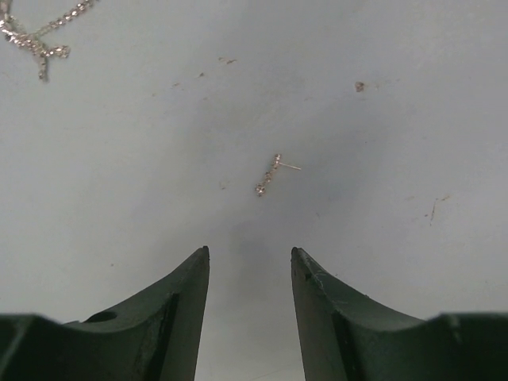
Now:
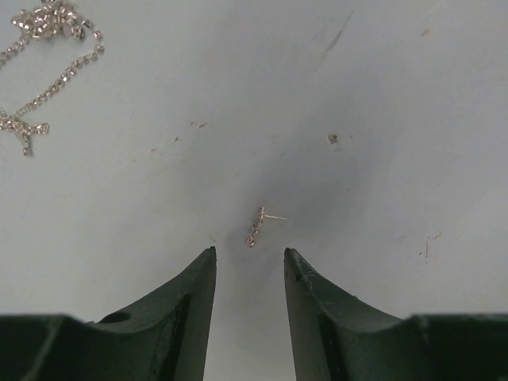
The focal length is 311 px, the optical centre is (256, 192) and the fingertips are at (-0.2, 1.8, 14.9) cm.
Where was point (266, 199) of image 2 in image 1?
[283, 146]
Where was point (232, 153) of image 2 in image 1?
[257, 94]
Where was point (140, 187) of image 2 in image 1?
[156, 125]
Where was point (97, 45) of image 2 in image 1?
out of view
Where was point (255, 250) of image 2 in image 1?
[265, 201]
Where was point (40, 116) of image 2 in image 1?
[62, 37]
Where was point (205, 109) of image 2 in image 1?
[236, 43]
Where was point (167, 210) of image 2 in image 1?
[180, 152]
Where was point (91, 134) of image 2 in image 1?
[114, 62]
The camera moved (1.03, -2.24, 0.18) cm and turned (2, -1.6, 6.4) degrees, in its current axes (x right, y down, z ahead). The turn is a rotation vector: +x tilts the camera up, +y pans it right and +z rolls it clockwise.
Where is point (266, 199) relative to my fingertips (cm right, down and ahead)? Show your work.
In image 1: (283, 146)
Lens distortion: small
Without the rotation = (283, 146) rotated by (-2, 1.6, -6.4) degrees = (287, 154)
Parallax in y = 154 − 199 = -45 px
Pixels from centre = 154 − 192 = -38 px
Depth = (focal length × move down − pixels from centre × move ahead) ÷ parallax = (311 × (-2.24) − (-38) × 0.18) ÷ (-45) = (-696.64 − (-6.84)) ÷ (-45) = -689.8 ÷ (-45) = 15.3 cm
Right of the camera = (x − centre x) × depth ÷ focal length = (266 − 256) × 15.3 ÷ 311 = 0.5 cm
Down from the camera = (y − centre y) × depth ÷ focal length = (199 − 192) × 15.3 ÷ 311 = 0.3 cm
Offset = (right, down, depth) − fingertips = (0.5, 0.3, 15.3) − (-0.2, 1.8, 14.9) = (0.7, -1.5, 0.4) cm
Between the fingers? maybe
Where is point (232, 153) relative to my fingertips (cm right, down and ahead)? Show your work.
In image 1: (257, 94)
Lens distortion: small
Without the rotation = (257, 94) rotated by (-2, 1.6, -6.4) degrees = (255, 106)
Parallax in y = 106 − 153 = -47 px
Pixels from centre = 106 − 192 = -86 px
Depth = (focal length × move down − pixels from centre × move ahead) ÷ parallax = (311 × (-2.24) − (-86) × 0.18) ÷ (-47) = (-696.64 − (-15.48)) ÷ (-47) = -681.16 ÷ (-47) = 14.5 cm
Right of the camera = (x − centre x) × depth ÷ focal length = (232 − 256) × 14.5 ÷ 311 = -1.1 cm
Down from the camera = (y − centre y) × depth ÷ focal length = (153 − 192) × 14.5 ÷ 311 = -1.8 cm
Offset = (right, down, depth) − fingertips = (-1.1, -1.8, 14.5) − (-0.2, 1.8, 14.9) = (-0.9, -3.6, -0.4) cm
Between the fingers? no
